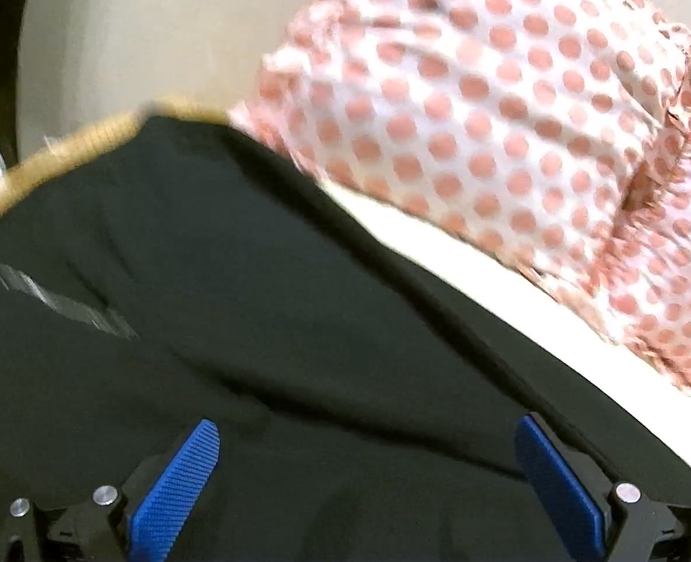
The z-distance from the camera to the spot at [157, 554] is 57 mm.
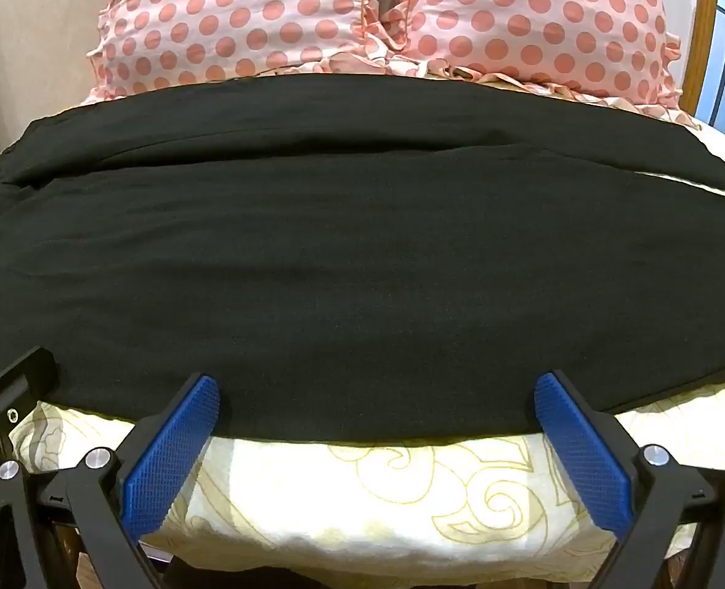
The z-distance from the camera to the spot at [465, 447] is 104 mm.
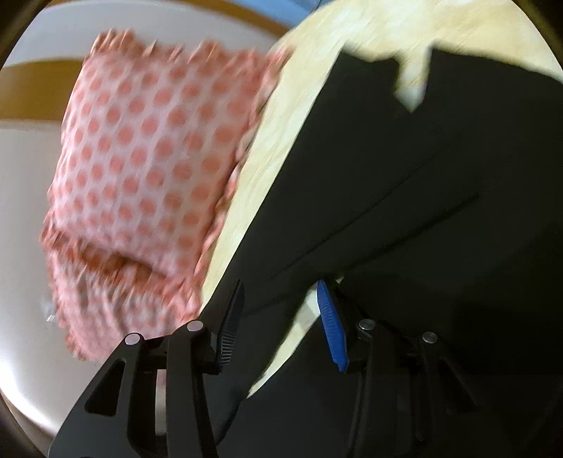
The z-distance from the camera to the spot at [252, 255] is 194 mm.
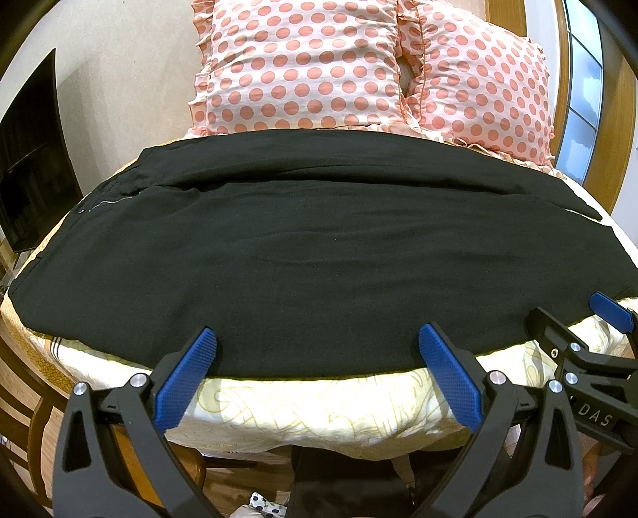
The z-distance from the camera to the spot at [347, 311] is 125 mm.
